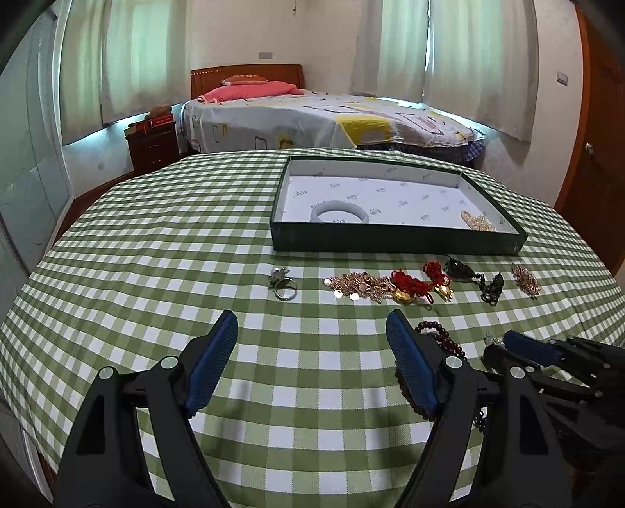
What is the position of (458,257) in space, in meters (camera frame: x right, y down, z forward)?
(0.167, 0.005, 0.241)

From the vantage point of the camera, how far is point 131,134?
1.36m

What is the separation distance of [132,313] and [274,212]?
6.78 inches

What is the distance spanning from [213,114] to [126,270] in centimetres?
137.2

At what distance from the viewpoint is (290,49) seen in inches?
82.76

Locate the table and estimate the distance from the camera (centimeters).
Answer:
[156, 254], 23.3 centimeters

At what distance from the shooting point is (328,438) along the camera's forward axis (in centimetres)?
11.0

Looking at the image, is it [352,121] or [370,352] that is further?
[352,121]

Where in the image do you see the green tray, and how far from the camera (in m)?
[395,237], 0.228 m

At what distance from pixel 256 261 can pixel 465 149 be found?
59.58 inches

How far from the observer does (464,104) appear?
1.21 m

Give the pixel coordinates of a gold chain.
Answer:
(477,221)

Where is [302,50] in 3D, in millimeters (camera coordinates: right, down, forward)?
(-128, -2450, 2164)

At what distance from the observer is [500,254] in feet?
0.81

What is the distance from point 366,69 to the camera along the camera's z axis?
166.6 centimetres

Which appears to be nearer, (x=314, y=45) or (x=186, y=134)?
(x=186, y=134)

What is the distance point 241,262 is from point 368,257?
0.412 feet

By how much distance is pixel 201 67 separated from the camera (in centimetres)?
168.0

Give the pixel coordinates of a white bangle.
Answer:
(339, 212)

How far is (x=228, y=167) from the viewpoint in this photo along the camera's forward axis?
438 millimetres

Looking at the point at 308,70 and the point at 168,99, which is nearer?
the point at 168,99
